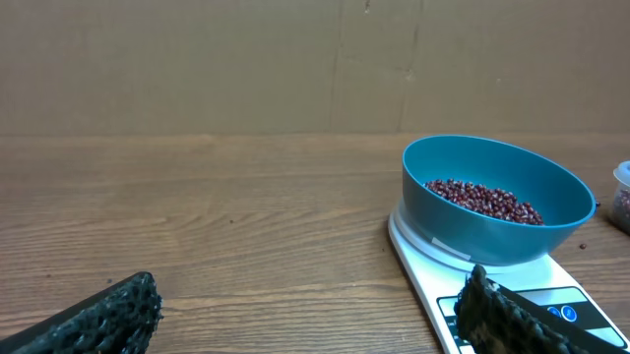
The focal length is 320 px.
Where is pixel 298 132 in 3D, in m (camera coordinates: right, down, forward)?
(-0.036, -0.090, 0.629)

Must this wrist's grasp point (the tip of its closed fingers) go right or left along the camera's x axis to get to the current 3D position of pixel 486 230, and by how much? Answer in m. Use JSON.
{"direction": "right", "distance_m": 0.135}

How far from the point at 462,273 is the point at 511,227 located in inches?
3.12

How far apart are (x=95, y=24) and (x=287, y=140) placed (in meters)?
0.353

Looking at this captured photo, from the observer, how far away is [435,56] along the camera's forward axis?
23.63 inches

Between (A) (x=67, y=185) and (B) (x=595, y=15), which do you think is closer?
(A) (x=67, y=185)

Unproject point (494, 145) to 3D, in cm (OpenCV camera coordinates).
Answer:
(20.6, -3.8, 36.9)

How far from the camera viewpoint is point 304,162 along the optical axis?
523 millimetres

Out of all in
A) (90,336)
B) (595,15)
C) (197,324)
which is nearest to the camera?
(90,336)

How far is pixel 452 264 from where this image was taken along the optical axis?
0.969 ft

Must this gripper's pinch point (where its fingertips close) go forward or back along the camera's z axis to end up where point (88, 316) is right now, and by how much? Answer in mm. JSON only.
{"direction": "back", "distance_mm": 28}

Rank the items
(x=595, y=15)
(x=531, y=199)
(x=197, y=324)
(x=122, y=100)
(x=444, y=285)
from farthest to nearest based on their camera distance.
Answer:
1. (x=595, y=15)
2. (x=122, y=100)
3. (x=531, y=199)
4. (x=444, y=285)
5. (x=197, y=324)

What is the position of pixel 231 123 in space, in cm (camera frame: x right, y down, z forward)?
(-16.2, -10.3, 60.6)

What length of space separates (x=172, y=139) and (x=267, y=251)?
0.345m

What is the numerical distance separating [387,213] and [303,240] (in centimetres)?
12.1

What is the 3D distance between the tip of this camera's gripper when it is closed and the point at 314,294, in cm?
21.7

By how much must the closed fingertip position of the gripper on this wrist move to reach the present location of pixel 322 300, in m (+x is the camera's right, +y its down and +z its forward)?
(0.006, 0.079, 0.199)

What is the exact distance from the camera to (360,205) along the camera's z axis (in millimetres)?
428

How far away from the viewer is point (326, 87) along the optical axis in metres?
0.599

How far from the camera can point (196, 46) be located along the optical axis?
1.748 ft

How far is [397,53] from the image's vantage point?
1.928 feet

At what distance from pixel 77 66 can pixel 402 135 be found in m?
0.588

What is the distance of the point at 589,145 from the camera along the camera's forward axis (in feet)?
2.164

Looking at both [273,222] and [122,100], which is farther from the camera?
[122,100]

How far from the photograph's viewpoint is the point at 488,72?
0.631m

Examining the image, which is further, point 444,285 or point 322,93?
point 322,93

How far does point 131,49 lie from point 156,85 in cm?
6.4
